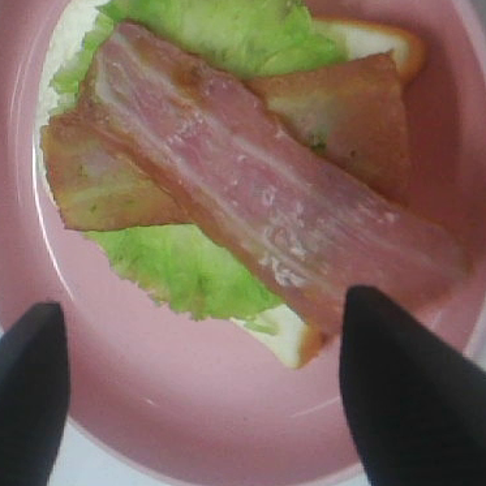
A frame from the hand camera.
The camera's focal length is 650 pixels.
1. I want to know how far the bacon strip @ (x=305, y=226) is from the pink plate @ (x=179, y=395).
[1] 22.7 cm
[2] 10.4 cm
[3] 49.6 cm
2
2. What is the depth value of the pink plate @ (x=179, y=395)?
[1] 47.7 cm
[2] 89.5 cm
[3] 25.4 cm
3
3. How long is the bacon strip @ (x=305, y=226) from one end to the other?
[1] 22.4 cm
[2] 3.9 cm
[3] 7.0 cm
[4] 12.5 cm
4
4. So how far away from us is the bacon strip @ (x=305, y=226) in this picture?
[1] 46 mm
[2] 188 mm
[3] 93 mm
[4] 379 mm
2
